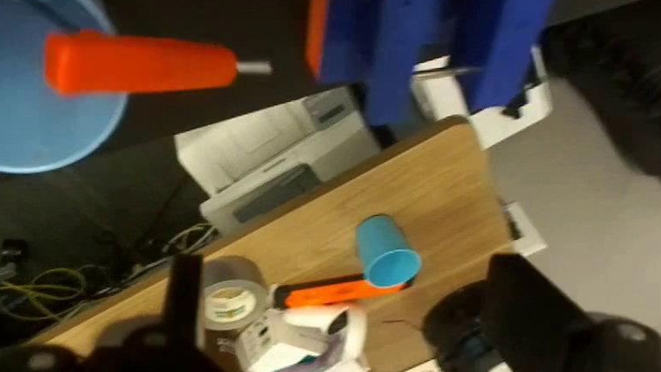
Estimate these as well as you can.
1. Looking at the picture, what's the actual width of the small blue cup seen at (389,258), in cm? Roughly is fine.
Looks like 7 centimetres.
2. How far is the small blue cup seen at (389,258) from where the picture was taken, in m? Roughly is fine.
It's about 0.85 metres away.
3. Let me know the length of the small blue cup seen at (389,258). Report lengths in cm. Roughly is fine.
10 centimetres, roughly.
